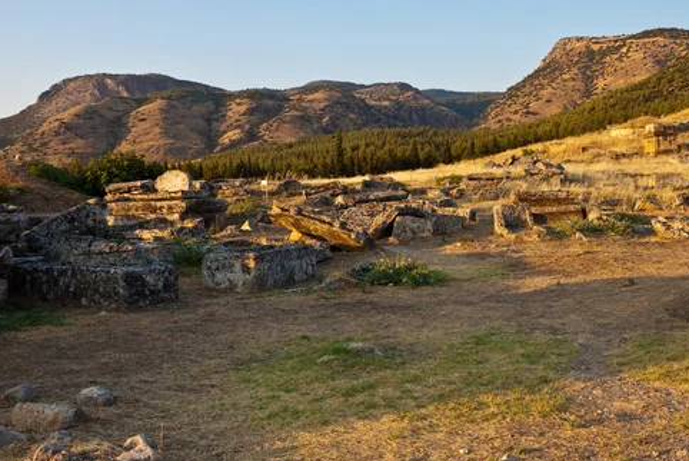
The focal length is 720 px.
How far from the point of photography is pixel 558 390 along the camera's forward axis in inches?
221

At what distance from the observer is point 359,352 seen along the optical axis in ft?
22.4

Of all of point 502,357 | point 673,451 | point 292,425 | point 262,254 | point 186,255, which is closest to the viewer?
point 673,451

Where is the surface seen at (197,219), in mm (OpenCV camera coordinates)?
(-3697, -269, 18269)

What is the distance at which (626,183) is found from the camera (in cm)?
2385

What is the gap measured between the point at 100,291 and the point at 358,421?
5.48 meters

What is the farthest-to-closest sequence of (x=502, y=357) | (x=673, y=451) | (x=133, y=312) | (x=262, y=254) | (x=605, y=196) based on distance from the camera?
(x=605, y=196) → (x=262, y=254) → (x=133, y=312) → (x=502, y=357) → (x=673, y=451)

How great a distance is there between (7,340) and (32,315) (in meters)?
1.21

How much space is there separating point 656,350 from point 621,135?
40.1 meters

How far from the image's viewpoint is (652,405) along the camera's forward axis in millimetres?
5149

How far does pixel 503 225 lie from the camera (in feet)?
54.0

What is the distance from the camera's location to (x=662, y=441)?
445cm

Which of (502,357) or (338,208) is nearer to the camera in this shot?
(502,357)

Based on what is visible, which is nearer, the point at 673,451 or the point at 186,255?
the point at 673,451

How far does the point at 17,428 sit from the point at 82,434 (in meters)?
0.48

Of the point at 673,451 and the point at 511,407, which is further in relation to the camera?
the point at 511,407

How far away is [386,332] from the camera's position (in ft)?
26.6

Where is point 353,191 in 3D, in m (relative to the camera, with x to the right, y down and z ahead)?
(0.36, -1.50, 27.46)

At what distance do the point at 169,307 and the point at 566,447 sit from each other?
6419 millimetres

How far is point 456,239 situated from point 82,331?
31.9 ft

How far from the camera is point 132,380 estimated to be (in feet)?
20.8

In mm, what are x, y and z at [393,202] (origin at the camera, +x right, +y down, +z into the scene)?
(1446, -815, 21065)

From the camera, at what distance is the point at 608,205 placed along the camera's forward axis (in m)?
19.6
